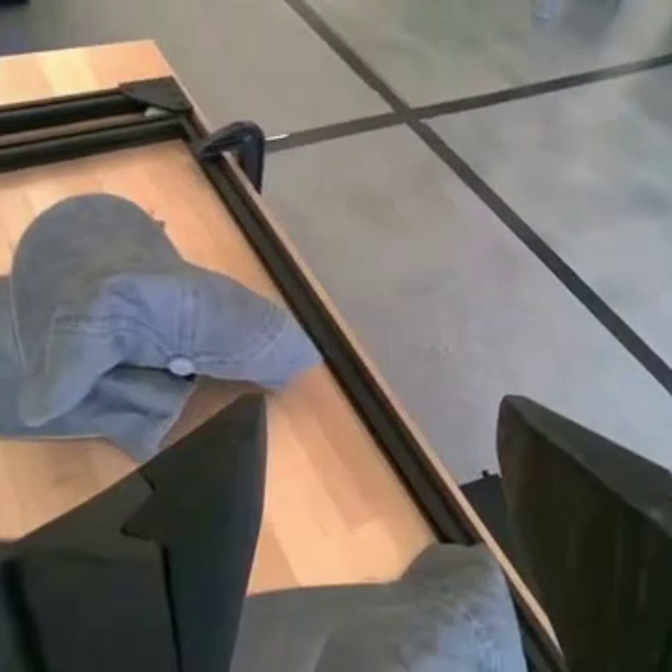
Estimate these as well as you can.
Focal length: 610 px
- Would a rule saying the gripper must be to the left of the grey hat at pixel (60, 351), in the camera's view, be satisfied?
- No
- If the grey hat were nudged slightly to the left in the image, would the gap between it and the small round button at pixel (180, 364) in the photo shrink?
- No
- Which side of the photo is the small round button at pixel (180, 364) on, right or left?
- Left
